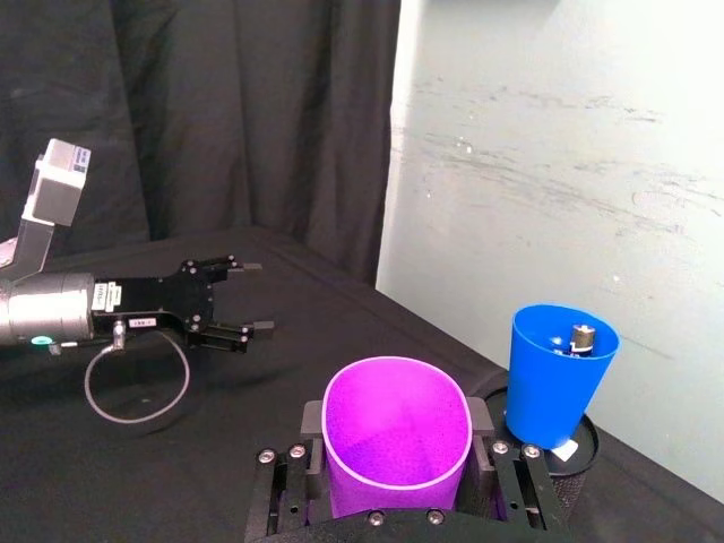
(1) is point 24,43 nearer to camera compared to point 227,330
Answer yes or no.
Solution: No
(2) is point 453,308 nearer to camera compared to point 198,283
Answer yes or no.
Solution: No
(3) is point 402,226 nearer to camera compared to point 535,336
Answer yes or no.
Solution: No
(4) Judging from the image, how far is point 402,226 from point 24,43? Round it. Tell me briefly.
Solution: 29 inches
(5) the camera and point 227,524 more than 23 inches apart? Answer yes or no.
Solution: No
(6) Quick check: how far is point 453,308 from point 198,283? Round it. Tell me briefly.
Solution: Somewhere around 26 inches.
